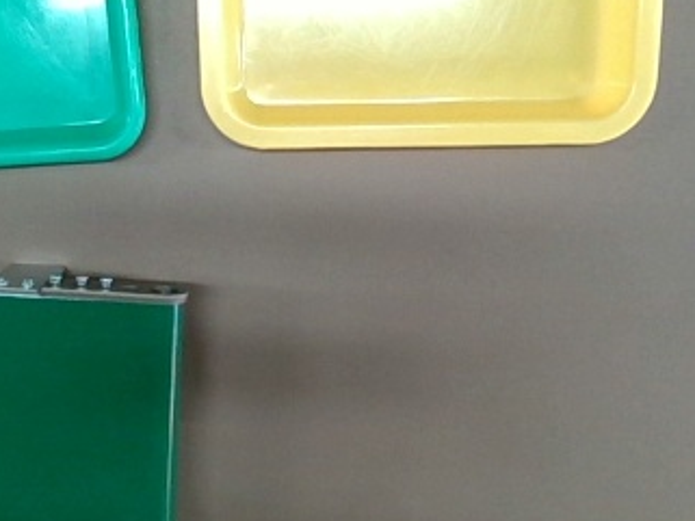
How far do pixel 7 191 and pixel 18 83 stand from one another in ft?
0.223

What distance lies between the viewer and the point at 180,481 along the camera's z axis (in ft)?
1.832

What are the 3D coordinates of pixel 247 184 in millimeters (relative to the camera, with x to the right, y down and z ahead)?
(-63, -47, 521)

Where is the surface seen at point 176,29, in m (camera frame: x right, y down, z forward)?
(-0.104, -0.140, 0.499)

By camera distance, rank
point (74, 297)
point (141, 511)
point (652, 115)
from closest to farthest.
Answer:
point (74, 297) < point (141, 511) < point (652, 115)

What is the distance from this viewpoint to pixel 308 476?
1.851 ft

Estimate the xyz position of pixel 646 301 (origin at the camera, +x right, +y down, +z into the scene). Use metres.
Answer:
(0.190, 0.026, 0.555)

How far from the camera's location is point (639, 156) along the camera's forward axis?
21.06 inches

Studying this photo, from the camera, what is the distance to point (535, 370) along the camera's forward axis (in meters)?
0.560

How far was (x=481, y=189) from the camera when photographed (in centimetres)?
53.2

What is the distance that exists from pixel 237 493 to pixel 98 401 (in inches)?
5.34

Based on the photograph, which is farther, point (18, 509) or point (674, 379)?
point (674, 379)

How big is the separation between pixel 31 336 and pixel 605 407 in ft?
1.206

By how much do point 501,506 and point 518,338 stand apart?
4.69 inches

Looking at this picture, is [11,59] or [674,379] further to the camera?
[674,379]

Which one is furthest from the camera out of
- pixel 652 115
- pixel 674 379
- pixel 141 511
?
pixel 674 379

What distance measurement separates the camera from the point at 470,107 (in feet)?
1.696

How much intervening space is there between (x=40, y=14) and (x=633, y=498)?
497mm

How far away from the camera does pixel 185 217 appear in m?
0.523

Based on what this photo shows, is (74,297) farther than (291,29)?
No

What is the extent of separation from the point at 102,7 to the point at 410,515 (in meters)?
0.386

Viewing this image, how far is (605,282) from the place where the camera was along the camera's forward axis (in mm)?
551

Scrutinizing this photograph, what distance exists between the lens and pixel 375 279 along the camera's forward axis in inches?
21.24
